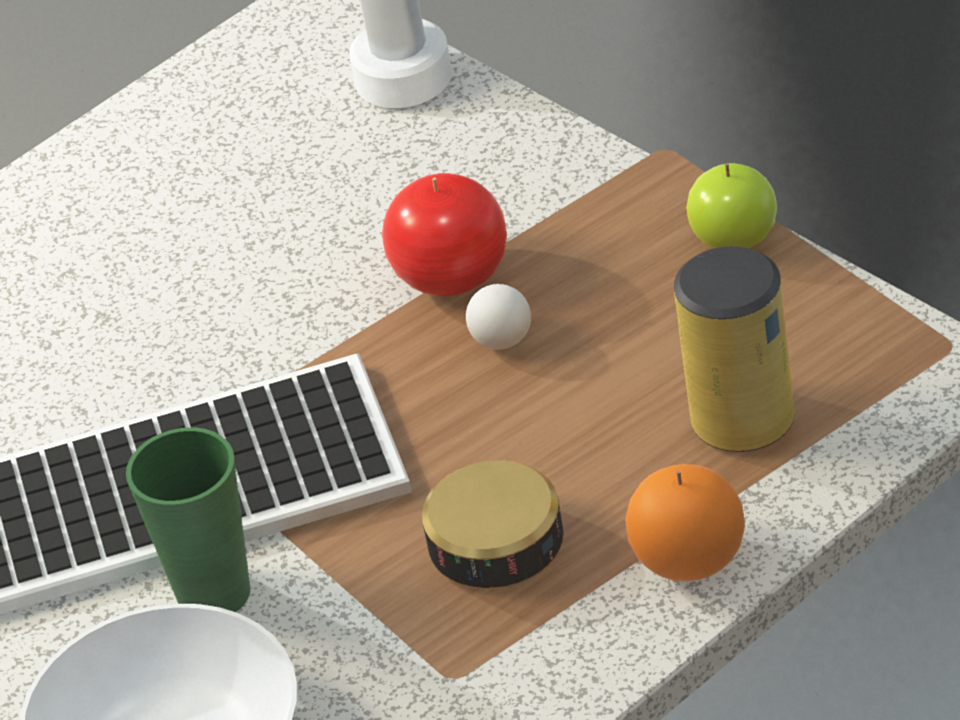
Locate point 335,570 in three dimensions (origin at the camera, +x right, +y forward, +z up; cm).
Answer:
(-9.0, 224.5, -13.1)

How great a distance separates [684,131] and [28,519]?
136.7 cm

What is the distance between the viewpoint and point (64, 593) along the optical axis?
225.7cm

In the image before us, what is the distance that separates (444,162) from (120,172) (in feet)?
0.77

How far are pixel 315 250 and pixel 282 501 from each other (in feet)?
0.86

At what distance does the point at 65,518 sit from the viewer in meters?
2.29

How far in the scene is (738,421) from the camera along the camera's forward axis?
225.0 centimetres

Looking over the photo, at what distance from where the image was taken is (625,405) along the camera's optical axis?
2.32m

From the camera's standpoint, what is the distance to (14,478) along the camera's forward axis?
2325mm

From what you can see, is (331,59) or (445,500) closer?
(445,500)

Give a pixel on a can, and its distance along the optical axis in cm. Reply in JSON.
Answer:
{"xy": [734, 348], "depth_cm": 220.8}

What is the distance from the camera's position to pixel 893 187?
11.241 feet

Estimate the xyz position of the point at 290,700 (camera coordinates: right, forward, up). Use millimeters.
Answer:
(-111, 2112, -200)

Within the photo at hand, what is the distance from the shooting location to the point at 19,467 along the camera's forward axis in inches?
91.65

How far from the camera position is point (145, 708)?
2.17m

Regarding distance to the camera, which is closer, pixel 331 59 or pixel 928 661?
pixel 331 59

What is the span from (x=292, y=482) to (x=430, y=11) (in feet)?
4.96

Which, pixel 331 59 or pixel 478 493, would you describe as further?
pixel 331 59
